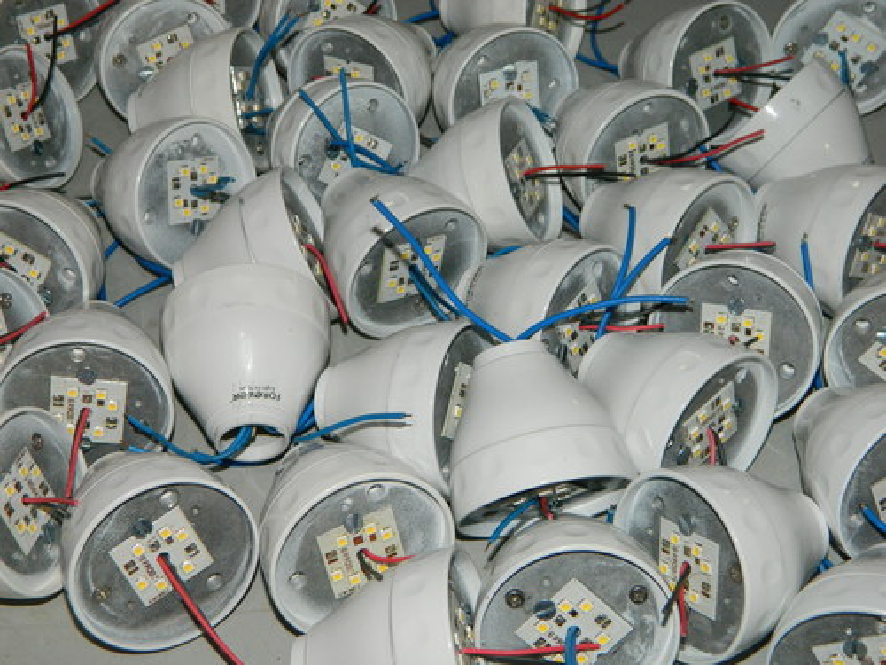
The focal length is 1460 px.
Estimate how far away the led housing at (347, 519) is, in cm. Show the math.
Edges: (268, 597), (441, 494)
Physical size ≈ 6.5 cm
Apparent size = √((441 - 268)² + (597 - 494)²) = 201 px
Distance from the camera = focal length · physical size / apparent size = 1460 · 6.5 / 201 = 47.2 cm
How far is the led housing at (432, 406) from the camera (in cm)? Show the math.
Edges: (468, 322), (424, 478)
Physical size ≈ 5.8 cm
Apparent size = √((468 - 424)² + (478 - 322)²) = 162 px
Distance from the camera = focal length · physical size / apparent size = 1460 · 5.8 / 162 = 52.3 cm
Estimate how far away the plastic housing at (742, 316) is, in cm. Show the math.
Edges: (670, 278), (810, 388)
Physical size ≈ 6.4 cm
Apparent size = √((810 - 670)² + (388 - 278)²) = 178 px
Distance from the camera = focal length · physical size / apparent size = 1460 · 6.4 / 178 = 52.5 cm
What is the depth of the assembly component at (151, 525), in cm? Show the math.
Edges: (154, 452), (154, 651)
Physical size ≈ 6.4 cm
Apparent size = 651 - 452 = 199 px
Distance from the camera = focal length · physical size / apparent size = 1460 · 6.4 / 199 = 47.0 cm
